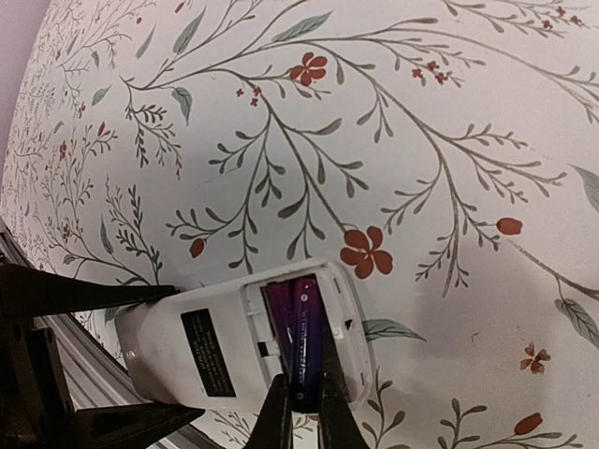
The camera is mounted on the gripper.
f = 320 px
Between the spot at column 202, row 300 and the spot at column 162, row 154, the more distant from the lens is the spot at column 162, row 154.
In terms of distance to the camera, between the spot at column 169, row 350 and the spot at column 339, row 301 the larger belongs to the spot at column 169, row 350.
From where the picture was taken, the spot at column 39, row 128 is about twenty-eight centimetres away.
From the lens, the spot at column 324, row 192 is about eleven centimetres away.
The segment joining the spot at column 339, row 301 and the spot at column 324, row 192 has a length of four centimetres.
In camera coordinates, the spot at column 203, row 78 has a depth of fourteen centimetres.
